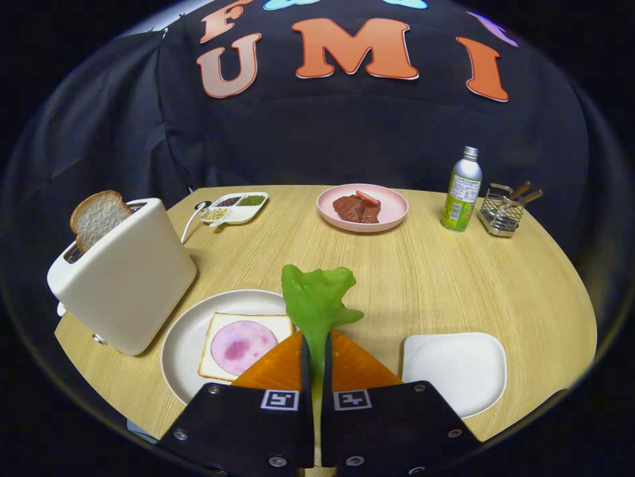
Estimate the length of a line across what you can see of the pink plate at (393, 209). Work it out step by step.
Real size ~ 20.6 cm
Edge pixels: (317, 208), (408, 208)
Apparent size = 408 - 317 = 91 px
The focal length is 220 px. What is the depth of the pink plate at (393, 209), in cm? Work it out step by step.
Distance = focal length * real size / apparent size = 220 * 20.6 / 91 = 49.8 cm
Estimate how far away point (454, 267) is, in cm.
31.9
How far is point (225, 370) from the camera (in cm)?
17.0
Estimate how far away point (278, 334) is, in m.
0.218
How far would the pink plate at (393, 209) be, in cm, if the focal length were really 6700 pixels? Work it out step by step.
Distance = focal length * real size / apparent size = 6700 * 20.6 / 91 = 1516.7 cm
